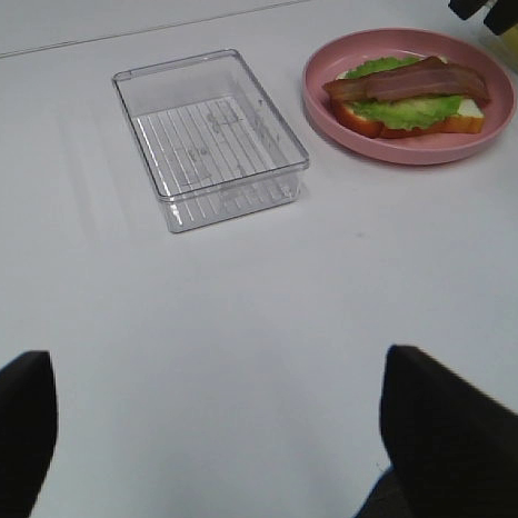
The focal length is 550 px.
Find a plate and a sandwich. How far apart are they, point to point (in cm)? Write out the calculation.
Plate: at (354, 49), depth ≈ 62.2 cm
Sandwich: at (390, 97), depth ≈ 53.5 cm
Difference in the image plane ≈ 7.8 cm
Depth difference = 62.2 - 53.5 = 8.7 cm
Straight-line distance = sqrt(difference in the image plane^2 + depth difference^2) = sqrt(7.8^2 + 8.7^2) = 11.7 cm
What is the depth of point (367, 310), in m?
0.418
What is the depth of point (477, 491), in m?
0.083
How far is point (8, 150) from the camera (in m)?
0.547
